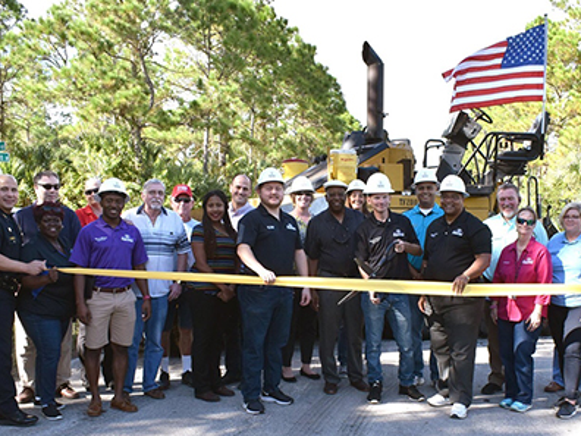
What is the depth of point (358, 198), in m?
6.58
